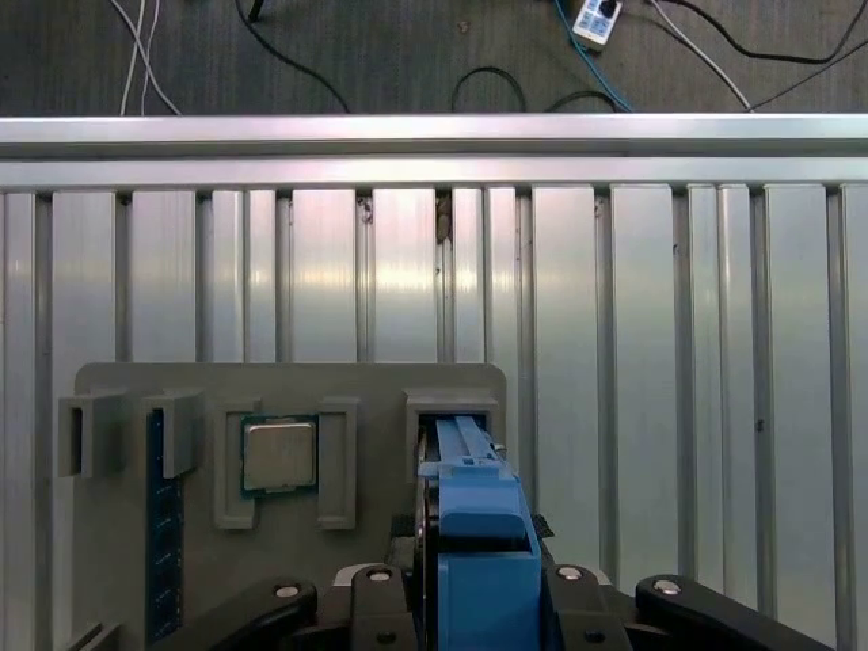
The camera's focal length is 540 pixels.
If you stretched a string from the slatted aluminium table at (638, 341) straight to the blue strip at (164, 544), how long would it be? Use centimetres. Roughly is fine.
Somewhere around 24 centimetres.
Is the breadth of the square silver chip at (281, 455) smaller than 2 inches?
Yes
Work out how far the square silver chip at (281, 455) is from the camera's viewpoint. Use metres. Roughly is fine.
0.25 metres or so.
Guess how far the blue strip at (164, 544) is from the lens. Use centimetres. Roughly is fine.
Looks like 24 centimetres.
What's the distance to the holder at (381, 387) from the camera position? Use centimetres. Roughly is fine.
Somewhere near 26 centimetres.
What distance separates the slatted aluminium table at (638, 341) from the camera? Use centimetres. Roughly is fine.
About 27 centimetres.
